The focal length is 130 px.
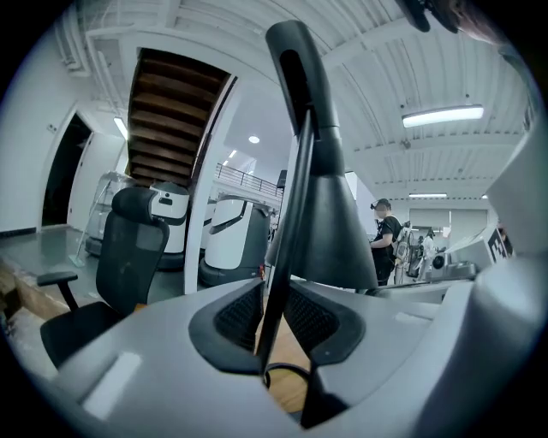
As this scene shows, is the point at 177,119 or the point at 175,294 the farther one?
the point at 177,119

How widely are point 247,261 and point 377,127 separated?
2.862 metres

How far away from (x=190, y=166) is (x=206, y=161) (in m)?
1.648

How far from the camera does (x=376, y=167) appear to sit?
268.4 cm

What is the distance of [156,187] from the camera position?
1.210m

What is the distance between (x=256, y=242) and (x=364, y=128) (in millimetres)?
2547

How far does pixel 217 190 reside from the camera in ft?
21.892

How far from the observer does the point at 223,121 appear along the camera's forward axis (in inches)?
40.13

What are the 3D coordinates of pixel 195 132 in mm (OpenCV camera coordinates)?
(-1213, -1326, 1599)

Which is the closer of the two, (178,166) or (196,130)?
(196,130)

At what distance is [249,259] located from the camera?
55.38 inches

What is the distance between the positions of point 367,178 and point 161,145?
4.951m

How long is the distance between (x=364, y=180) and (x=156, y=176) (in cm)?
513.2

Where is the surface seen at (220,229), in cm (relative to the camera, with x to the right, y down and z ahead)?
(-57.1, 12.6, 130.9)

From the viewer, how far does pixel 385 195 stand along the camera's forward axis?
4.045 m

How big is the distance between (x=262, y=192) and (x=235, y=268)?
6966 millimetres

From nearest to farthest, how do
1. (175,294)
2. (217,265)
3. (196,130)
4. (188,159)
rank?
(175,294), (217,265), (196,130), (188,159)

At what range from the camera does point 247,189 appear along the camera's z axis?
24.711ft

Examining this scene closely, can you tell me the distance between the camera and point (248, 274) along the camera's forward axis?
1.382m

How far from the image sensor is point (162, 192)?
4.047 feet

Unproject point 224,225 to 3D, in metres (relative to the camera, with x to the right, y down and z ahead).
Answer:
(-0.525, 0.081, 1.319)

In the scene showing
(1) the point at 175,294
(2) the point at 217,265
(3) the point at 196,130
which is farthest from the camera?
(3) the point at 196,130

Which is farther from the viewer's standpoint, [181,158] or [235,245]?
[181,158]
